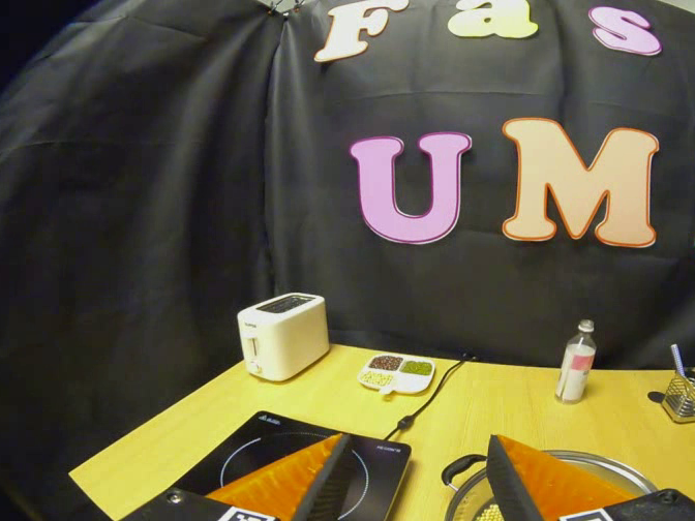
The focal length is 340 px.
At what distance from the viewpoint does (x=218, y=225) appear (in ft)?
2.770

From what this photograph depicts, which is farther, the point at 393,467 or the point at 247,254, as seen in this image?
the point at 247,254

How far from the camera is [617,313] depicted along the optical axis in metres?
0.548

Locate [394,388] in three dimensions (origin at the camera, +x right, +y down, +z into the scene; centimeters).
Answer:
(8.5, 28.3, 59.9)

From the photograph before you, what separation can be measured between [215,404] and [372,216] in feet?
1.979

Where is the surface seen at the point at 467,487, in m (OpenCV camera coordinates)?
(0.116, 0.279, 0.261)

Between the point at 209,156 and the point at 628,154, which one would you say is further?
the point at 209,156

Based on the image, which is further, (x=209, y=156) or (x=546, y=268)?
(x=209, y=156)

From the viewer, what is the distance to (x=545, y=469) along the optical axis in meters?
0.087

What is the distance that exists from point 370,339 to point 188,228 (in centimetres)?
57.9

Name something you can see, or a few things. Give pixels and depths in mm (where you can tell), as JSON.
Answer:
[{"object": "divided dish", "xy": [397, 373], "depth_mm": 652}, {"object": "wire holder", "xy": [685, 395]}, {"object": "cooktop", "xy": [267, 434], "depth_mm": 411}, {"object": "white toaster", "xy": [281, 333], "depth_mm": 664}, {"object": "small bottle", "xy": [576, 364], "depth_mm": 478}]

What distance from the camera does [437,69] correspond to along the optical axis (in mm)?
675

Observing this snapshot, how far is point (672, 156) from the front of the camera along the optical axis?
1.372ft

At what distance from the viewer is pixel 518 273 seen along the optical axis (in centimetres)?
65.6

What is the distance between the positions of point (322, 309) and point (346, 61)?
0.791 metres

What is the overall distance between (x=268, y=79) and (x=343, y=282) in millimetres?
803

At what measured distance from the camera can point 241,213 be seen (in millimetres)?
911

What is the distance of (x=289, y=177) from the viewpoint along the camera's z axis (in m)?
0.915
